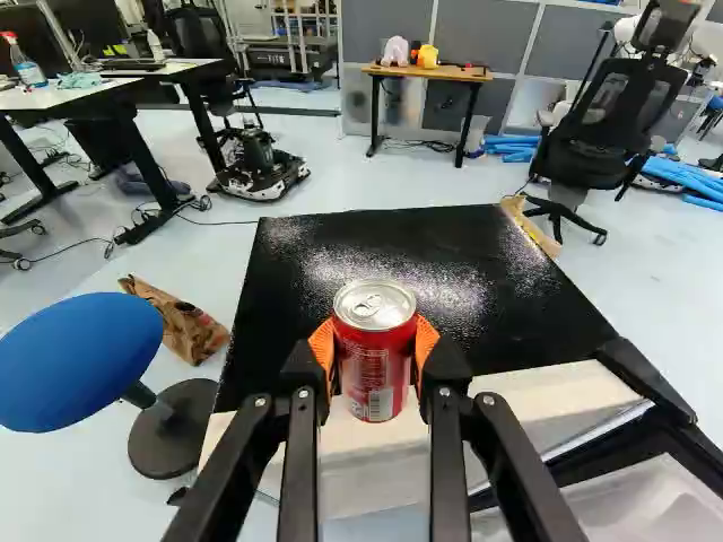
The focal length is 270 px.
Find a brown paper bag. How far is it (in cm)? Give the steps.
Position in the image: (179, 321)
Opposite edges: (121, 279), (215, 352)
Span in the image = sqrt((215 - 121)**2 + (352 - 279)**2) = 119 px
Real span ~ 44.6 cm
Depth = focal length * real span / span in the image = 270 * 44.6 / 119 = 101.2 cm
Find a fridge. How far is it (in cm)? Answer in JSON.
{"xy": [397, 264], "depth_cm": 40.9}
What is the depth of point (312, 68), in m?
4.40
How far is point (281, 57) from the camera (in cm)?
430.3
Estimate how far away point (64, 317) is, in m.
0.53
